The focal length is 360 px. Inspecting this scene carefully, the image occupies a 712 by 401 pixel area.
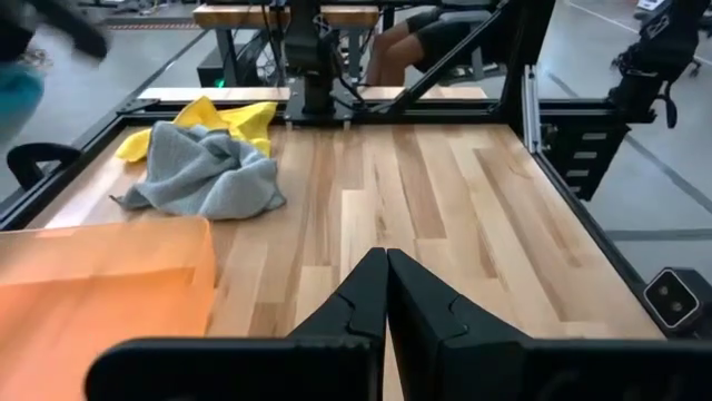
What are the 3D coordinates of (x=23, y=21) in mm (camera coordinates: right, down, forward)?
(-220, -119, 235)

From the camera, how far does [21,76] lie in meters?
0.233

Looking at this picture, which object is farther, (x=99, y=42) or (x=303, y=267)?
(x=303, y=267)

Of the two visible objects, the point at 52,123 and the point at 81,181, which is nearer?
the point at 81,181

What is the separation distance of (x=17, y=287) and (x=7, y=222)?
11.8 centimetres

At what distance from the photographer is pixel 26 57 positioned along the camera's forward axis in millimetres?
236

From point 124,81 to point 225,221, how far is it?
3567 millimetres

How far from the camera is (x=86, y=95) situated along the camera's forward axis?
3.013 metres

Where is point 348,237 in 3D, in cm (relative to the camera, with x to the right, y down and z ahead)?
(-1.3, 4.3, 46.1)

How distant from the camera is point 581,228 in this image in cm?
47.3

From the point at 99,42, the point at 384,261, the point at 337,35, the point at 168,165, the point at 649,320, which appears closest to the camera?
the point at 384,261

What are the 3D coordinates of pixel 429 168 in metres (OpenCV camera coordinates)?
(0.115, -0.056, 0.583)

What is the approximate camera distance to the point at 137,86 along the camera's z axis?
10.323 feet

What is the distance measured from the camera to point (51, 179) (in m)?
0.531

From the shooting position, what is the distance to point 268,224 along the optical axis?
18.93 inches

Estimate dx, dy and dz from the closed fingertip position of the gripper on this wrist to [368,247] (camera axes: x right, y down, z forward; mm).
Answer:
(3, 36, 339)

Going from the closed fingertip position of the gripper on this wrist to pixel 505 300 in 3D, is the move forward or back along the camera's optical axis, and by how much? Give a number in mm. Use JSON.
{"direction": "forward", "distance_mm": 279}

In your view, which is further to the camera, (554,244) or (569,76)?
(569,76)

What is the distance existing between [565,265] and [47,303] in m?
0.580

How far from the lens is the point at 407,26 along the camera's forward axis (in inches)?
74.33

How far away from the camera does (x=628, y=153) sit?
2340mm

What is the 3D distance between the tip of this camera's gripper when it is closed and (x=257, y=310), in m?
0.306

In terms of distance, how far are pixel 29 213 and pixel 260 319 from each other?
38.1 centimetres

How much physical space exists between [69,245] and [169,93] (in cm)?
50.8

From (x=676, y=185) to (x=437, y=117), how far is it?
7.125 feet

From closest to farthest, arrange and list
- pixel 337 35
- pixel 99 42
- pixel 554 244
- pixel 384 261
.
pixel 384 261
pixel 99 42
pixel 554 244
pixel 337 35

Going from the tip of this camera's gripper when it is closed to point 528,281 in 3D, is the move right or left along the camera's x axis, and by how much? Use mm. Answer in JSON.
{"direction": "right", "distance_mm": 183}
